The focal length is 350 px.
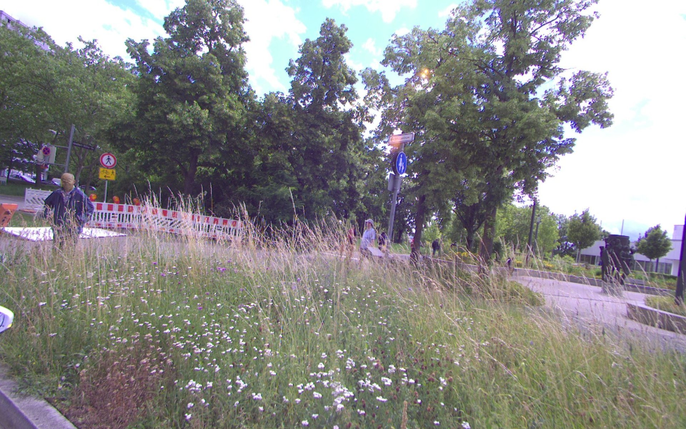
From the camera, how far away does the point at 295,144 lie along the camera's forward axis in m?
17.9

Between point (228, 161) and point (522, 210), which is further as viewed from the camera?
point (522, 210)

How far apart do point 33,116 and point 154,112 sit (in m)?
19.2

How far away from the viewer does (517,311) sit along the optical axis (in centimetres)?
477

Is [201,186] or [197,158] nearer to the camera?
[197,158]

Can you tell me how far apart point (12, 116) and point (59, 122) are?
11.0 ft

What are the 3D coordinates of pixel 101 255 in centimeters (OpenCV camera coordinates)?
(-339, 42, 491)

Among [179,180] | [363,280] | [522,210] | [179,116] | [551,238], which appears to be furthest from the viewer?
[522,210]

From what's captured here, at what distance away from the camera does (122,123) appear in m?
15.6

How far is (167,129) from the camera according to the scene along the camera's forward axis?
1574 centimetres

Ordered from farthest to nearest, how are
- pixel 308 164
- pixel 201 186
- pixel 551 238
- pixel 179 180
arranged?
pixel 551 238, pixel 179 180, pixel 201 186, pixel 308 164

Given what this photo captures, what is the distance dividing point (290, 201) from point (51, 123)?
91.3 feet

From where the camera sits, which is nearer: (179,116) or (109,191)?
(179,116)

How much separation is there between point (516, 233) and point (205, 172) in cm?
6569

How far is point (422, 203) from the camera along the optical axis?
16.5m

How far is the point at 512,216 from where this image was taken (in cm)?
7241

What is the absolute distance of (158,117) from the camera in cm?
1553

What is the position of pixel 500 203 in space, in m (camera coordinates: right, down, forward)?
(5.28, -0.67, 11.96)

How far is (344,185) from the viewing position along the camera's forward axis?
20874mm

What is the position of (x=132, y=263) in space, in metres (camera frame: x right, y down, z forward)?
(-4.75, 0.85, 7.90)

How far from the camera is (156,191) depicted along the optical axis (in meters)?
19.0

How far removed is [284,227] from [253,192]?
2884 millimetres

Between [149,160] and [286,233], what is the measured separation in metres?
10.1
